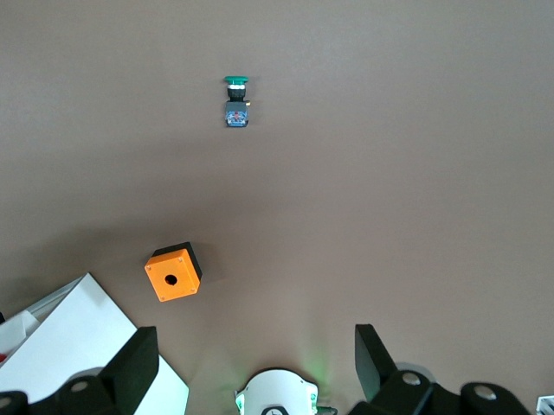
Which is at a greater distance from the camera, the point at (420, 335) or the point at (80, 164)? point at (420, 335)
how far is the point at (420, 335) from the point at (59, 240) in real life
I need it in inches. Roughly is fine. 31
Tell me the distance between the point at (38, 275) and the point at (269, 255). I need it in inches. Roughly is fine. 18
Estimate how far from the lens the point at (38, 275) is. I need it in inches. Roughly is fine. 26
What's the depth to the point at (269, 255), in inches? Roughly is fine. 26
